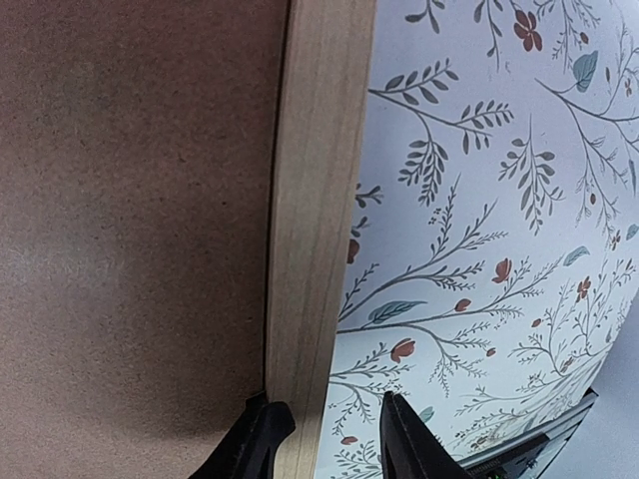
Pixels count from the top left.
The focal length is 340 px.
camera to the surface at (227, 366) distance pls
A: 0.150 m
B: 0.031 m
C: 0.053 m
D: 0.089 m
D
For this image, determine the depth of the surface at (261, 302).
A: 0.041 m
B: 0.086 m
B
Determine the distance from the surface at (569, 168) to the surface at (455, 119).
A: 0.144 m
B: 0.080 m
B
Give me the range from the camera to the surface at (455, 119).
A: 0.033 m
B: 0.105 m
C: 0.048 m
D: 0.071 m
B
